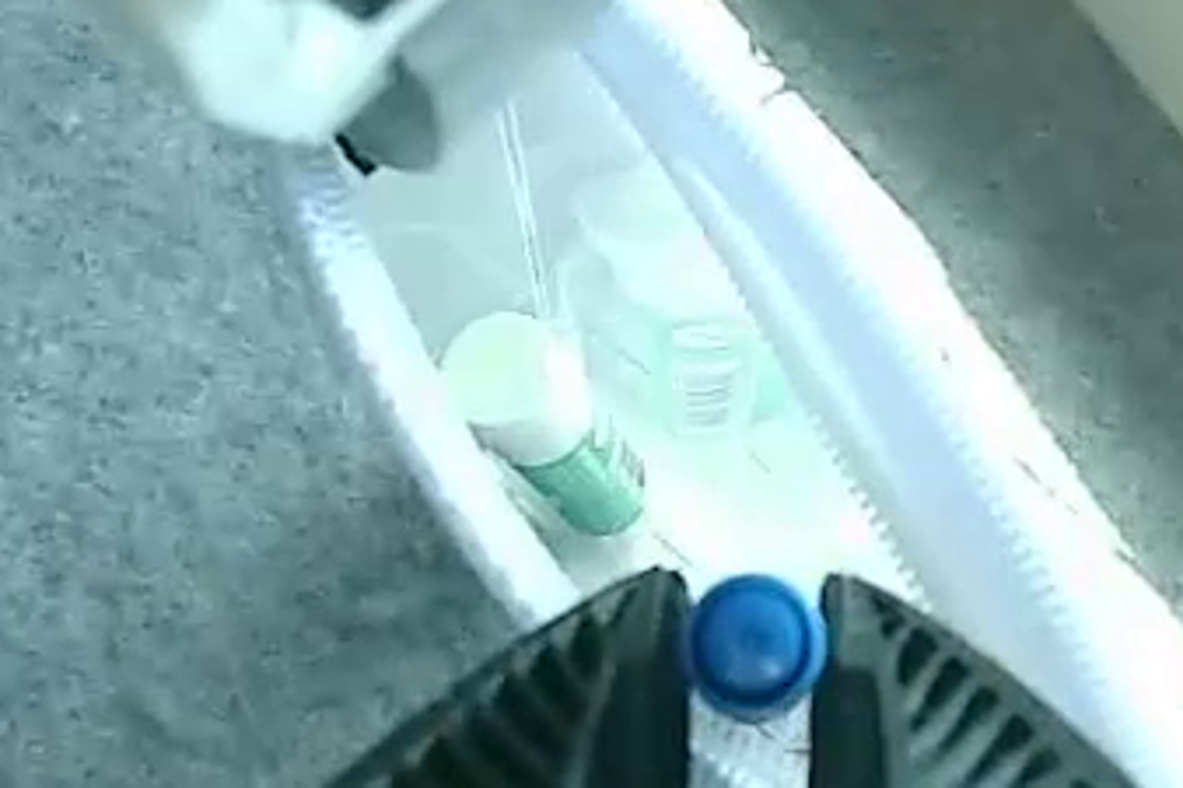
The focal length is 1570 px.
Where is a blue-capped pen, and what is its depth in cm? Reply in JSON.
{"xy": [757, 639], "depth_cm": 12.7}
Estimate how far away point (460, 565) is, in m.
0.318
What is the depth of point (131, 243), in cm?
33.4
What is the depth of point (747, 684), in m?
0.126
